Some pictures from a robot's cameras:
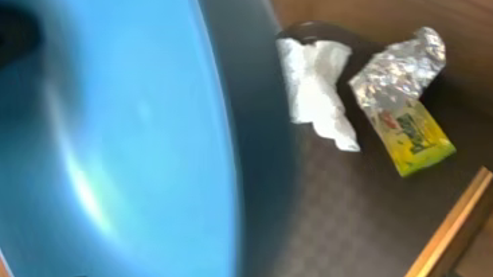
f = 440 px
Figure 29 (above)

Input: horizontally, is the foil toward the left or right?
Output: Right
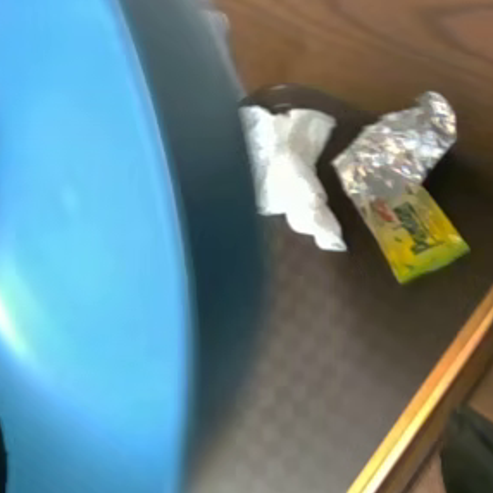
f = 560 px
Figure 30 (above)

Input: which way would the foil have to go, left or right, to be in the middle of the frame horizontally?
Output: Left
